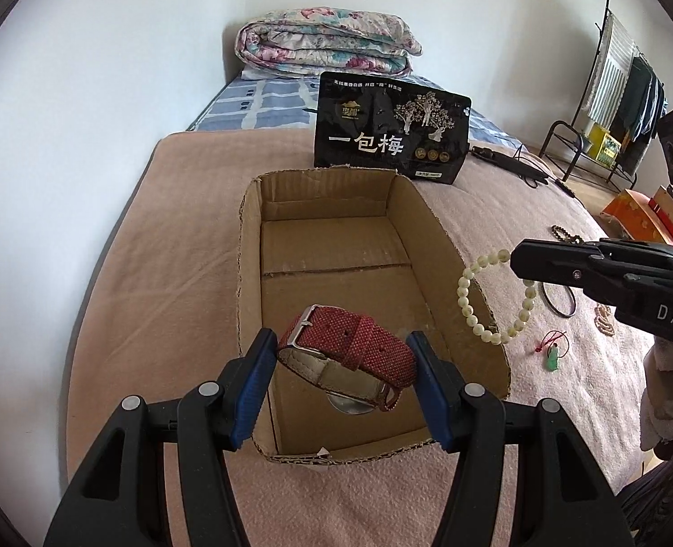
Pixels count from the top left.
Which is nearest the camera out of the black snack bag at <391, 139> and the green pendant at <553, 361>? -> the green pendant
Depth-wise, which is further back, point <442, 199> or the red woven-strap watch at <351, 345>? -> Looks like point <442, 199>.
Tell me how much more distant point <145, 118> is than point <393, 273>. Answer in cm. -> Estimated 5.7 cm.
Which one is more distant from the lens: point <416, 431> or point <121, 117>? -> Point <121, 117> is further.
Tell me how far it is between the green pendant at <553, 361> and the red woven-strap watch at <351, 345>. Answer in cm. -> It's about 28.1 cm.
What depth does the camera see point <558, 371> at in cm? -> Point <558, 371> sits about 21.9 cm away.
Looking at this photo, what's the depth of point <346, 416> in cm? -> Maybe 18.8 cm.
